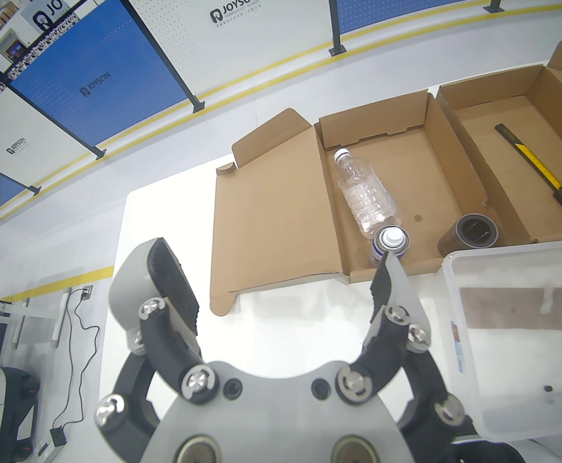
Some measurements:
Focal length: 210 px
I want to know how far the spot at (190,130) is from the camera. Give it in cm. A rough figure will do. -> Roughly 208 centimetres from the viewpoint.
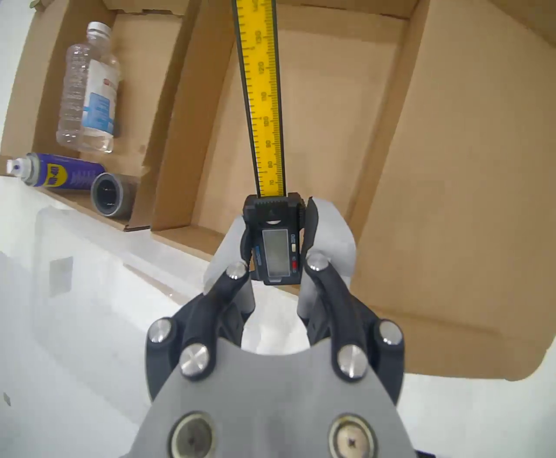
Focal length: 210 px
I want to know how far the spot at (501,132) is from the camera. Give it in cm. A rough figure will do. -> Roughly 17 centimetres from the viewpoint.
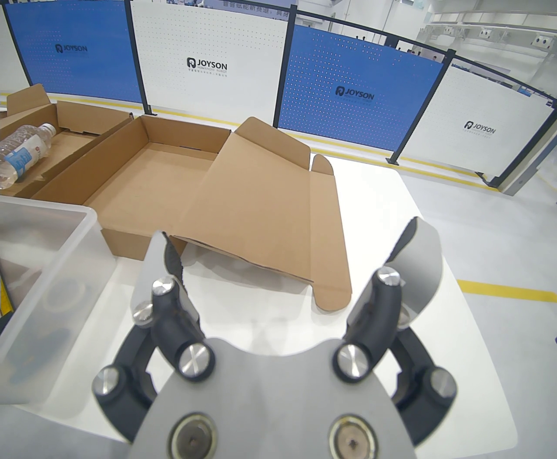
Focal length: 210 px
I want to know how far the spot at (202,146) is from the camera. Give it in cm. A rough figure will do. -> Roughly 50 centimetres from the viewpoint.
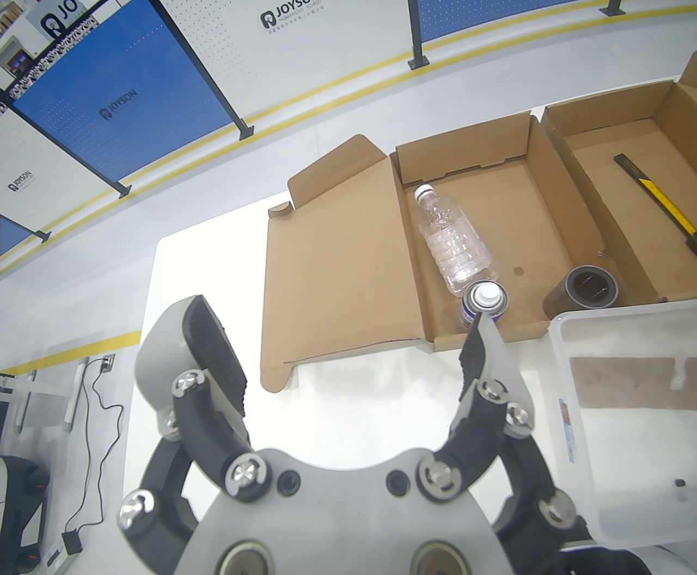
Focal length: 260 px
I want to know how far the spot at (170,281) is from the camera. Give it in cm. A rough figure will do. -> Roughly 57 centimetres from the viewpoint.
